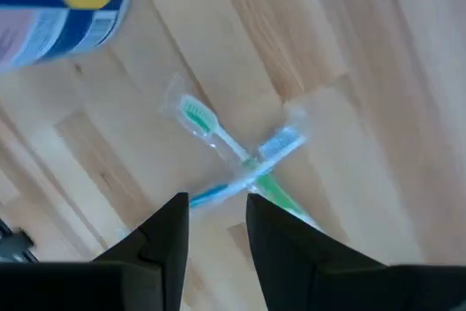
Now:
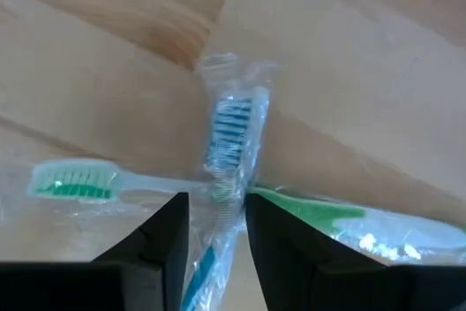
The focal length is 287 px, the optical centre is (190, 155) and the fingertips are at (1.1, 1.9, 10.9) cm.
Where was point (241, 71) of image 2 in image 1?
[302, 123]
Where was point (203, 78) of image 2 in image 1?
[286, 110]
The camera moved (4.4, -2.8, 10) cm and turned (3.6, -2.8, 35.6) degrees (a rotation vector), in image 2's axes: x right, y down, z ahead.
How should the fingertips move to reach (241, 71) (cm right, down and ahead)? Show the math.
Same point in image 1: (302, 123)
Lens distortion: small
Without the rotation = (302, 123) rotated by (-3.6, 2.8, -35.6) degrees = (281, 76)
Shift in x = 281 − 241 = 40 px
Pixels from centre = 281 − 190 = 91 px
Depth = (focal length × move right − pixels from centre × move ahead) / shift = (287 × 4.4 − 91 × 10) / 40 = (1262.8 − 910) / 40 = 352.8 / 40 = 8.8 cm
Right of the camera = (x − centre x) × depth / focal length = (241 − 190) × 8.8 / 287 = 1.6 cm
Down from the camera = (y − centre y) × depth / focal length = (71 − 155) × 8.8 / 287 = -2.6 cm
From the fingertips = (right, down, depth) − fingertips = (1.6, -2.6, 8.8) − (1.1, 1.9, 10.9) = (0.5, -4.5, -2.1) cm
Is that point where the fingertips would close? no
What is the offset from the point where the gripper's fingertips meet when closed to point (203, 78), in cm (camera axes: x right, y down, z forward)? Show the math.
Same point in image 1: (286, 110)
Lens distortion: small
Without the rotation = (286, 110) rotated by (-3.6, 2.8, -35.6) degrees = (260, 75)
Shift in x = 260 − 203 = 57 px
Pixels from centre = 260 − 190 = 70 px
Depth = (focal length × move right − pixels from centre × move ahead) / shift = (287 × 4.4 − 70 × 10) / 57 = (1262.8 − 700) / 57 = 562.8 / 57 = 9.9 cm
Right of the camera = (x − centre x) × depth / focal length = (203 − 190) × 9.9 / 287 = 0.4 cm
Down from the camera = (y − centre y) × depth / focal length = (78 − 155) × 9.9 / 287 = -2.7 cm
From the fingertips = (right, down, depth) − fingertips = (0.4, -2.7, 9.9) − (1.1, 1.9, 10.9) = (-0.7, -4.6, -1.0) cm
Is that point where the fingertips would close? no
